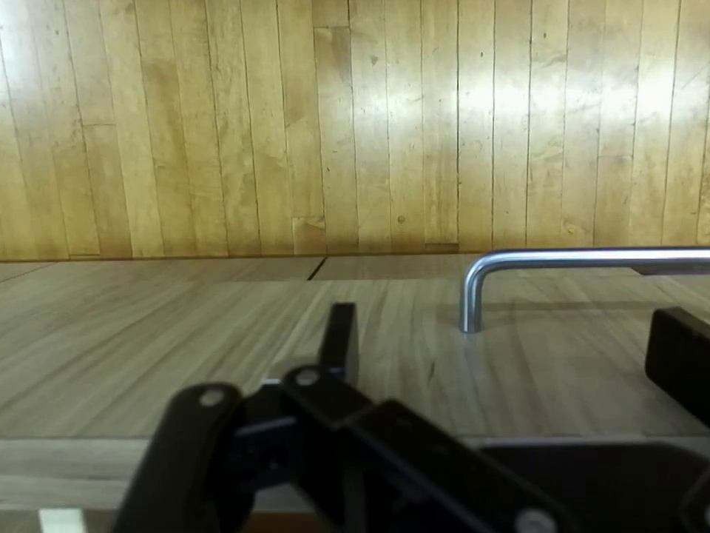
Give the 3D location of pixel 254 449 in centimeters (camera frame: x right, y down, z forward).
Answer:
(-1.9, 3.5, 10.7)

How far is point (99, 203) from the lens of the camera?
3.236ft

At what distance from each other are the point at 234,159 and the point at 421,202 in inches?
12.85

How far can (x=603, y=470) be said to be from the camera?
0.09m

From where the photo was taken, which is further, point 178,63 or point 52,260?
point 52,260

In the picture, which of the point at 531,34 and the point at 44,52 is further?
the point at 44,52

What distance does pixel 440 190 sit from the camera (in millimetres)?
908

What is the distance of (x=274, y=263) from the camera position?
863mm

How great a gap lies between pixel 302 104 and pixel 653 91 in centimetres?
57.4

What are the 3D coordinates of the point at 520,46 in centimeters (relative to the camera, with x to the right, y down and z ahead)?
(26.6, -35.4, 84.5)

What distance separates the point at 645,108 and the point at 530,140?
191mm

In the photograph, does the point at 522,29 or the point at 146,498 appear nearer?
the point at 146,498

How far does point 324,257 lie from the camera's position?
0.89 m

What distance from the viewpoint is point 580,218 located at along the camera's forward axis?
2.919 feet

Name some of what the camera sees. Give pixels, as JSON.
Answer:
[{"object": "handle", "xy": [611, 256]}]

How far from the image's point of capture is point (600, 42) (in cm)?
82.9

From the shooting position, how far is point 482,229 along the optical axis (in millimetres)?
914

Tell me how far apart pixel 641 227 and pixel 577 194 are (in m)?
0.12
